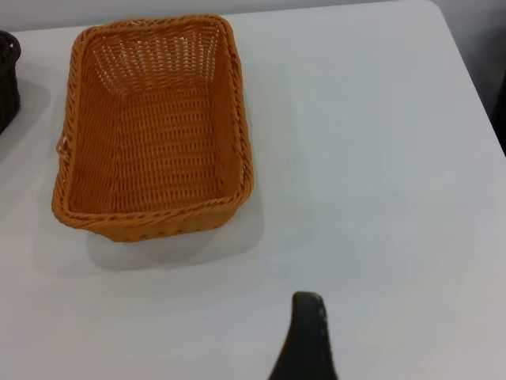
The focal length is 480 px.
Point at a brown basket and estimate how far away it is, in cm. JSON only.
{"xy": [153, 148], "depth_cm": 60.8}
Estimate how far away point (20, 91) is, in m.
0.69
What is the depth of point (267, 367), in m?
0.46
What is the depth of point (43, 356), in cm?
47.8
